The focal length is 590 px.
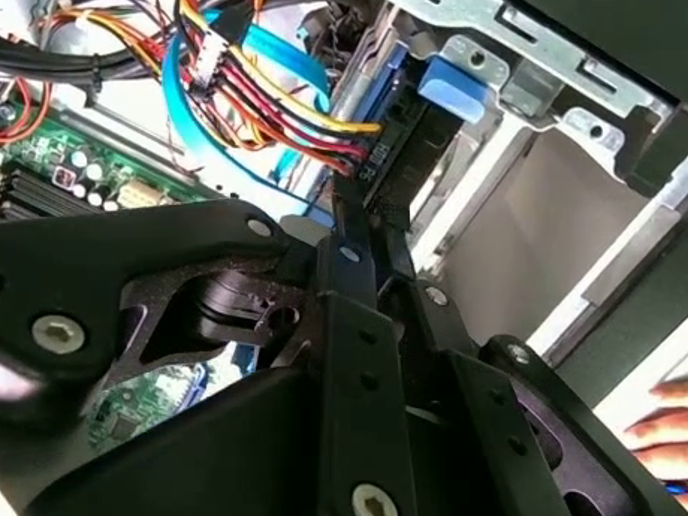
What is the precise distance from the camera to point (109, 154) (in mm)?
306

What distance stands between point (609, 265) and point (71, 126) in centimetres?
27.0

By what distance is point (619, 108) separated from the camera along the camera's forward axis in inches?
5.40

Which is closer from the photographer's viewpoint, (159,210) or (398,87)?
(159,210)

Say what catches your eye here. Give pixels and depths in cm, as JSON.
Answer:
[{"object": "disk", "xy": [404, 145], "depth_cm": 15.9}]

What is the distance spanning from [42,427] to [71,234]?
0.029m

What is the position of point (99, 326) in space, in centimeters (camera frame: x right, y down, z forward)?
(-3.0, 0.8, 7.2)

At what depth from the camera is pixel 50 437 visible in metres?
0.068

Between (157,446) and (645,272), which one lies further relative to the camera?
(645,272)

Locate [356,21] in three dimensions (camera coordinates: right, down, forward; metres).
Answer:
(0.005, -0.101, 0.253)

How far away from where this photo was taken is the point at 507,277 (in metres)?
0.251

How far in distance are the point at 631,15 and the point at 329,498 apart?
4.55 inches

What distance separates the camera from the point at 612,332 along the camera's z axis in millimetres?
160

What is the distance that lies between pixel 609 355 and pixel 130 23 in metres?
0.247

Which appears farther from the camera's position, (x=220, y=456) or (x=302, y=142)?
(x=302, y=142)

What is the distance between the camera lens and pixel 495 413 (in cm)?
9.0

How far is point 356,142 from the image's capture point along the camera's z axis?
156mm

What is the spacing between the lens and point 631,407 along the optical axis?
0.389m
